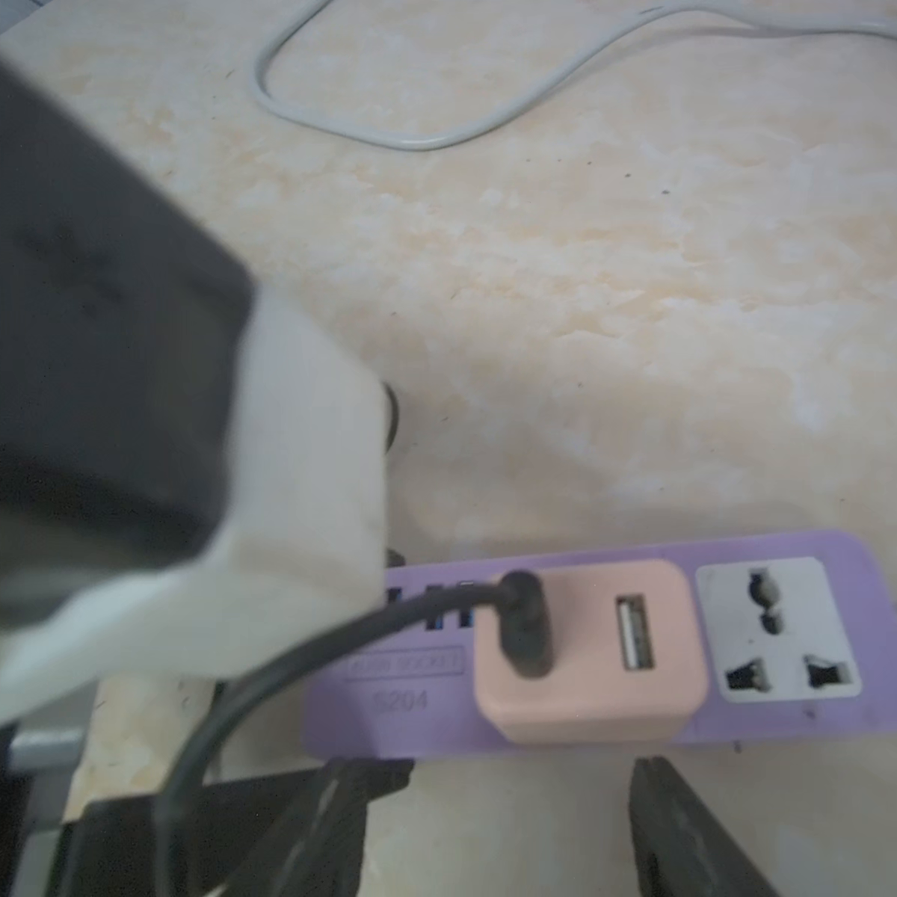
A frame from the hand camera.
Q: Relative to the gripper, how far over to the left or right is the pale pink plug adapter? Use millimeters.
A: 21 mm right
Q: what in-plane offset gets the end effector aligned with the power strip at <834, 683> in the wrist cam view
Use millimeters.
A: 73 mm right, then 0 mm up
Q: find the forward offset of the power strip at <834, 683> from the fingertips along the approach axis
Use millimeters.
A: about 17 mm
